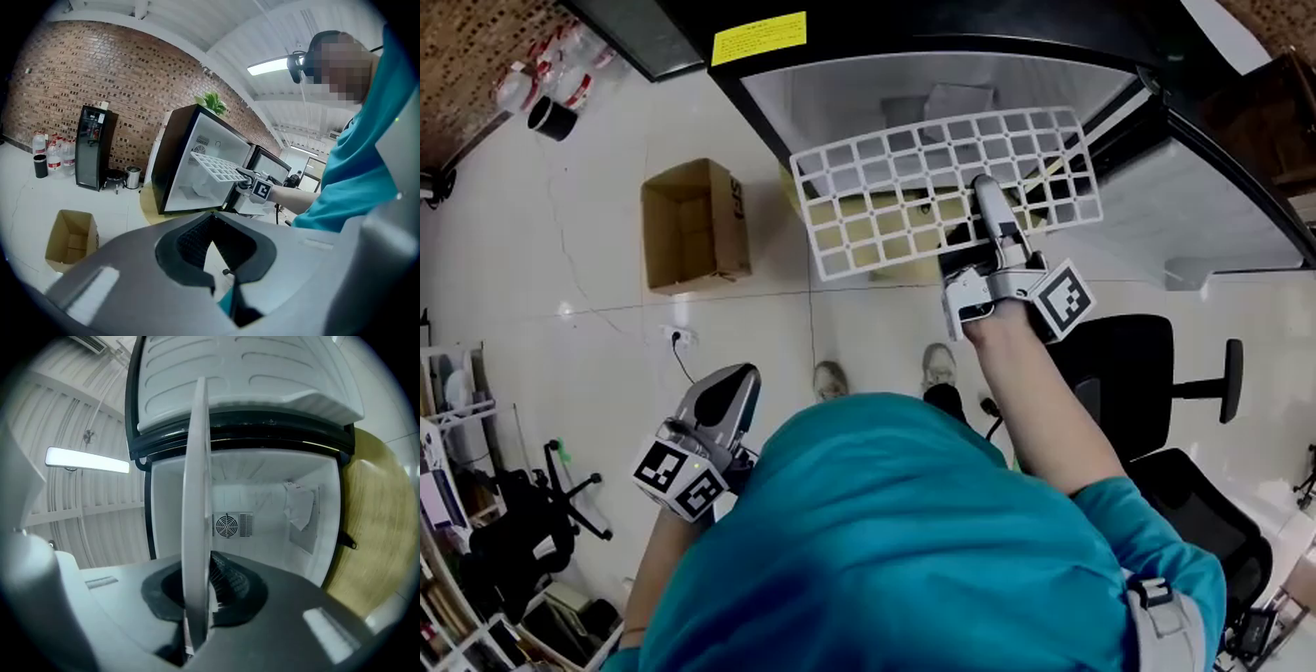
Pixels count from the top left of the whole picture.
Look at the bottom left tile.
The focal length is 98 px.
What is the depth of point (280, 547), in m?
0.224
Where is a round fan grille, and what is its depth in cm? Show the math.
Location: (226, 525)
Opposite edges: (218, 533), (235, 519)
Span in pixels = √((235 - 218)² + (533 - 519)²) = 22 px
Physical span ≈ 5.8 cm
Distance = focal length · physical span / span in pixels = 98 · 5.8 / 22 = 25.8 cm
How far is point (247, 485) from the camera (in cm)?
24.7
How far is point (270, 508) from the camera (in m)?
0.237
